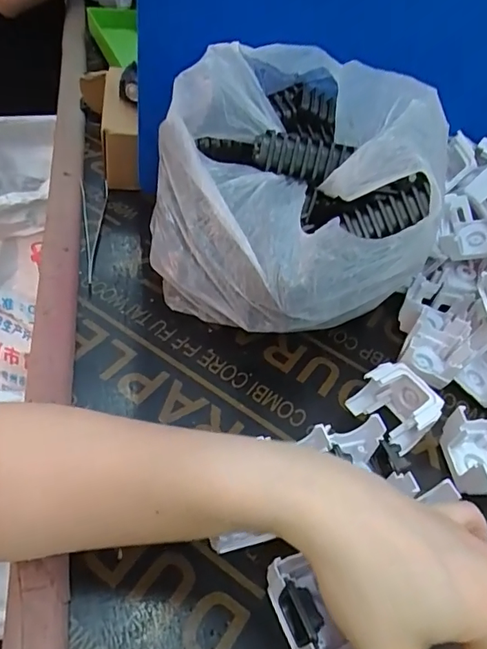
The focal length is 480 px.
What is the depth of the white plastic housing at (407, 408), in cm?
36.3
